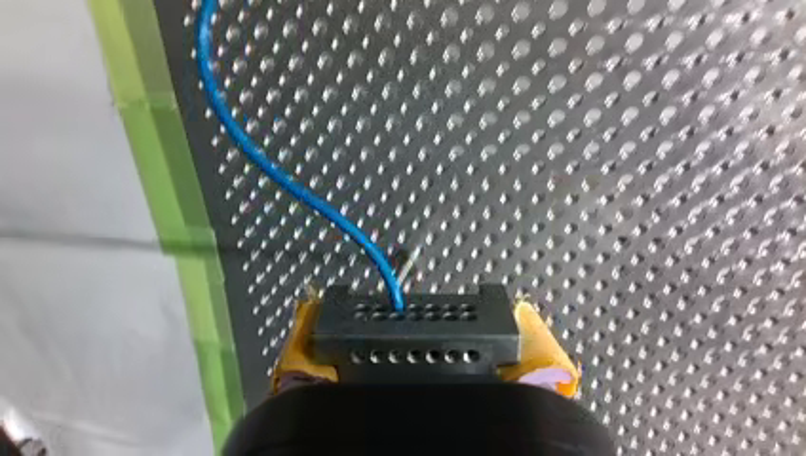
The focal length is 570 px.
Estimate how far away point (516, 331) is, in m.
0.11
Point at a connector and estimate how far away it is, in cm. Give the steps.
Location: (419, 329)
Edge pixels: (312, 333), (518, 333)
Size in pixels = 518 − 312 = 206 px
Real size ≈ 4.0 cm
Depth = focal length × real size / size in pixels = 570 × 4.0 / 206 = 11.1 cm
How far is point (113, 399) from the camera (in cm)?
57.6
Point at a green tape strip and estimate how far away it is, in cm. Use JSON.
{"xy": [179, 190], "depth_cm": 43.0}
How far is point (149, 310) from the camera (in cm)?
49.9
